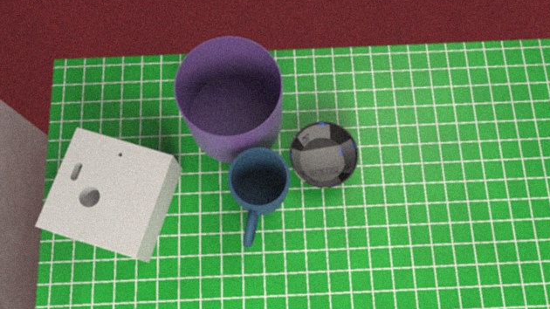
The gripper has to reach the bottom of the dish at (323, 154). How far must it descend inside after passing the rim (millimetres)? 25 mm
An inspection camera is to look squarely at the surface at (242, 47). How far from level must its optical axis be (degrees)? 0°
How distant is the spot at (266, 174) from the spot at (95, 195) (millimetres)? 210 mm
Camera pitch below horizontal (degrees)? 75°
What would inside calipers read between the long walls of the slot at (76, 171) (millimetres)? 9 mm
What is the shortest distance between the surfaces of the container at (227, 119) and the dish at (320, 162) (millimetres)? 22 mm
